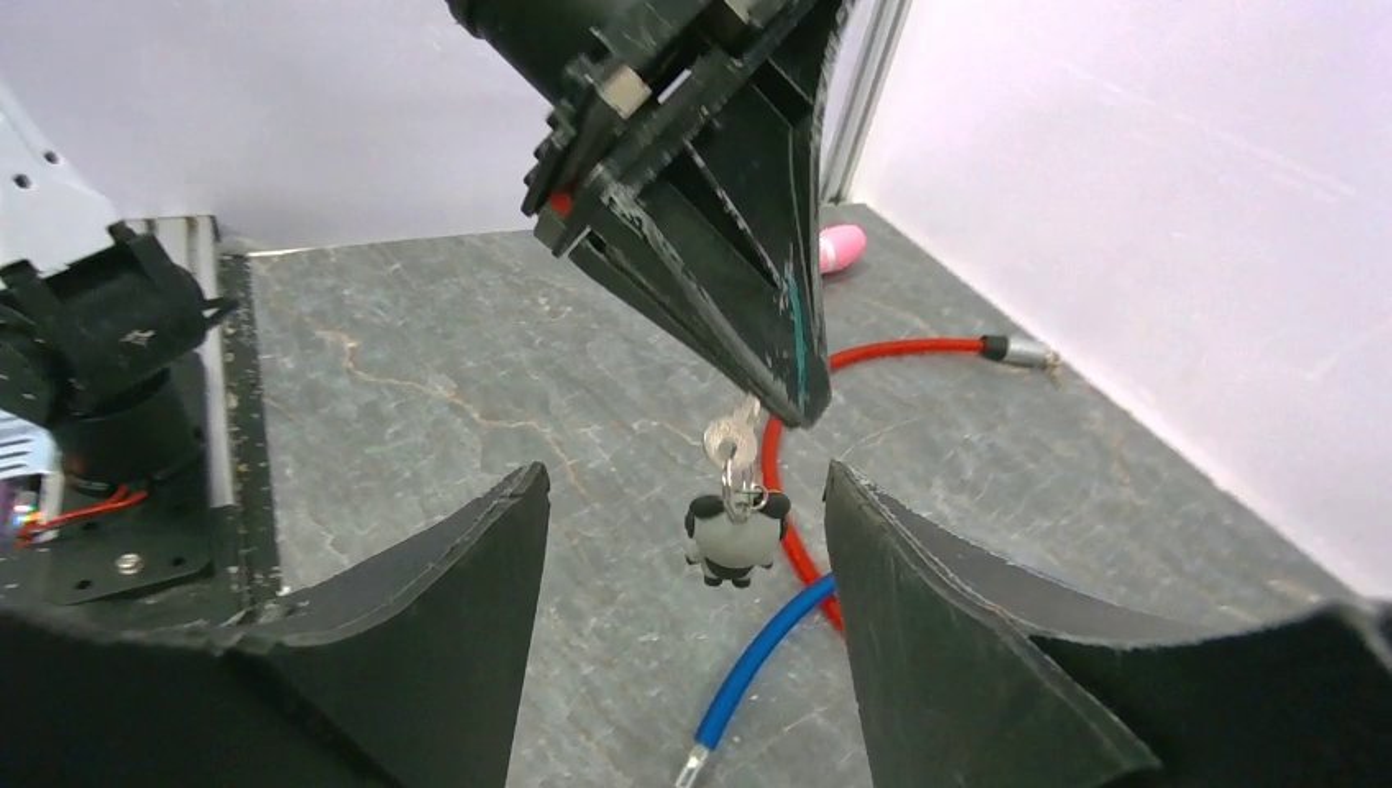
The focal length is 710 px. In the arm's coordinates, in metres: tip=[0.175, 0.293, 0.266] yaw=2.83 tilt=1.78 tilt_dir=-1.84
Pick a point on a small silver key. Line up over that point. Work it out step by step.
Small silver key: pixel (732, 435)
Going straight down, the gripper lands: below the image
Error right in the image ≈ 0.016 m
Error up in the image ≈ 0.033 m
Image right, in the arm's axes = (cos(yaw), sin(yaw)) = (cos(2.83), sin(2.83)) = (-0.952, 0.307)
Image up, in the arm's axes = (-sin(yaw), cos(yaw)) = (-0.307, -0.952)
Move = error right × image right + error up × image up = 0.016 × (-0.952, 0.307) + 0.033 × (-0.307, -0.952) = (-0.025, -0.027) m
Goal = tip + move = (0.175, 0.293) + (-0.025, -0.027) = (0.150, 0.266) m
Length of the move = √((-0.025)² + (-0.027)²) = 0.037 m
Lined up before the move (within 0.02 m)? 0.037 ≥ 0.02, so no
